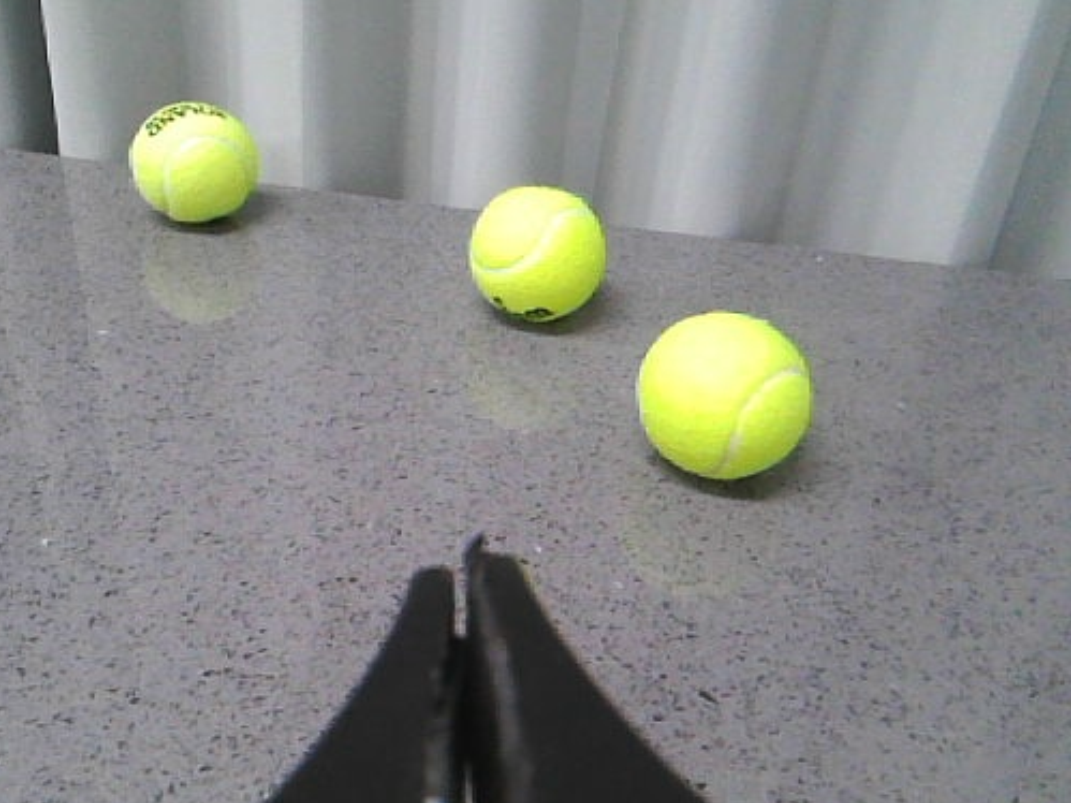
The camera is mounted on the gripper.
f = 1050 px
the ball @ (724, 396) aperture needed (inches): 2.6
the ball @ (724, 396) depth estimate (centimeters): 39.5
